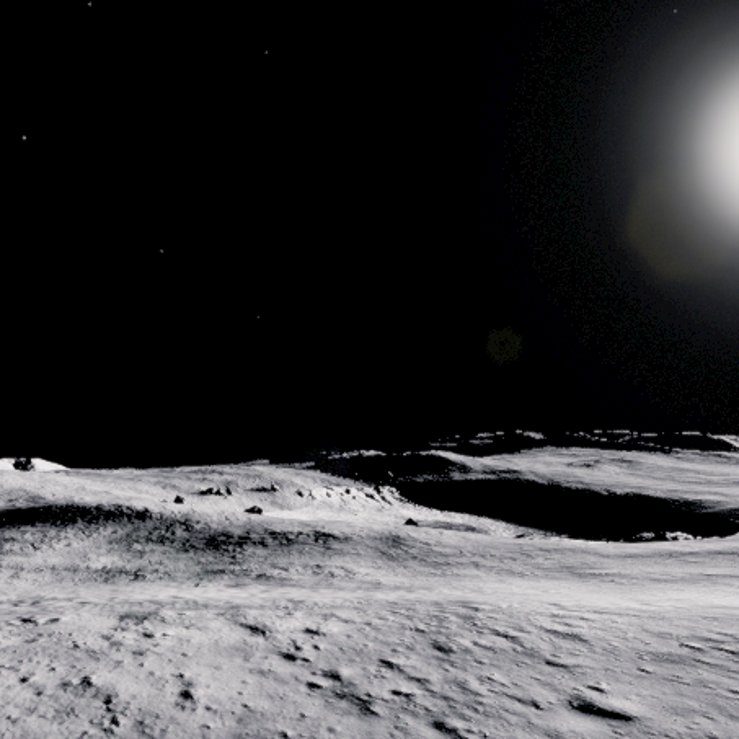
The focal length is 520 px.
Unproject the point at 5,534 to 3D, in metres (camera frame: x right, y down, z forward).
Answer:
(-45.54, 21.72, 70.86)

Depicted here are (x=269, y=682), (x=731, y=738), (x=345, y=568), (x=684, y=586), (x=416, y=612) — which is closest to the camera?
(x=731, y=738)

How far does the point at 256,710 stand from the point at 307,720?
1.32m

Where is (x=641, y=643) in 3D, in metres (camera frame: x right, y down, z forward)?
(8.91, 9.07, 15.56)

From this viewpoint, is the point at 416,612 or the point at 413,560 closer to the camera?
the point at 416,612

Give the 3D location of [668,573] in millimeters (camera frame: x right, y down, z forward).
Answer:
(24553, 17036, 39238)

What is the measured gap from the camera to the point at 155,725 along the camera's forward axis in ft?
36.8

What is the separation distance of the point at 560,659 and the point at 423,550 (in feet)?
146

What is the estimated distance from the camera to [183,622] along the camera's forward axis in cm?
1960

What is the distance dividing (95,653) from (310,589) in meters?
22.0

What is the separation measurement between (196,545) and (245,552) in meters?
9.03

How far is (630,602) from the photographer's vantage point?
79.7ft

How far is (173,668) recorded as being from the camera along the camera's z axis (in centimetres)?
1447

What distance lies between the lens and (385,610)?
70.4ft

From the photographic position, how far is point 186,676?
13873 mm

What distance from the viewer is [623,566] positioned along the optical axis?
43661 mm

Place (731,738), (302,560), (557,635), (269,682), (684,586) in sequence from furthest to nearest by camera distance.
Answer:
(302,560), (684,586), (557,635), (269,682), (731,738)

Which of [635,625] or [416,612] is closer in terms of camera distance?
[635,625]

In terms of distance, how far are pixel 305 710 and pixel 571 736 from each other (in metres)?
5.87

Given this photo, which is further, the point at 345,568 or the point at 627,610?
the point at 345,568

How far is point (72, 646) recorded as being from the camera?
16.6 m

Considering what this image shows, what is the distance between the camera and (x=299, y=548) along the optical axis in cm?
5857

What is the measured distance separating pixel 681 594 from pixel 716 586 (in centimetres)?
651
